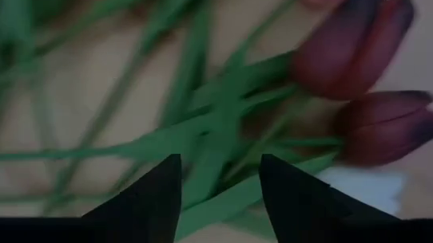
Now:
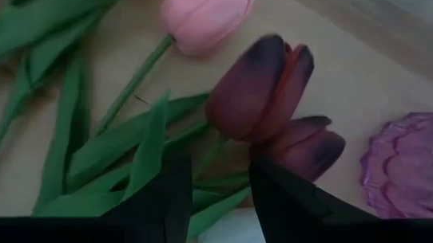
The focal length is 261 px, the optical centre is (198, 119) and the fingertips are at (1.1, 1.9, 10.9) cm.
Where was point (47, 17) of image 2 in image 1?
out of view
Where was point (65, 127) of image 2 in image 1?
[187, 68]
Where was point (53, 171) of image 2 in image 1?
[174, 105]
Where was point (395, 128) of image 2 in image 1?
out of view
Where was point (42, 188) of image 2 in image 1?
[163, 118]
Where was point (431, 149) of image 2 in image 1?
out of view
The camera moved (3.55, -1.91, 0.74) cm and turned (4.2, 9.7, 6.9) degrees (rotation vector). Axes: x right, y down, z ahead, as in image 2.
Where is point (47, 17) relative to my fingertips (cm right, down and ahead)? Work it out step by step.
Match in image 1: out of view, so can't triangulate
Estimated depth ≈ 11.2 cm
Right of the camera ≈ -6.6 cm
Down from the camera ≈ -4.5 cm
From the fingertips = (right, down, depth) − fingertips = (-6.6, -4.5, 11.2) − (1.1, 1.9, 10.9) = (-7.7, -6.4, 0.3) cm
Between the fingers? no
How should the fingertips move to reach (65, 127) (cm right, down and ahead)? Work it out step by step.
Match in image 1: (187, 68)
Lens distortion: small
With the camera's turn undone = (187, 68) rotated by (-4.2, -9.7, -6.9) degrees = (137, 91)
Disparity in x = 137 − 65 = 72 px
Pixels from centre = 137 − 198 = -61 px
Depth = (focal length × move right − pixels from centre × move ahead) / disparity = (261 × 3.55 − (-61) × 0.74) / 72 = (926.55 − (-45.14)) / 72 = 971.69 / 72 = 13.5 cm
Right of the camera = (x − centre x) × depth / focal length = (65 − 198) × 13.5 / 261 = -6.9 cm
Down from the camera = (y − centre y) × depth / focal length = (127 − 119) × 13.5 / 261 = 0.4 cm
From the fingertips = (right, down, depth) − fingertips = (-6.9, 0.4, 13.5) − (1.1, 1.9, 10.9) = (-8.0, -1.5, 2.6) cm
Between the fingers? no
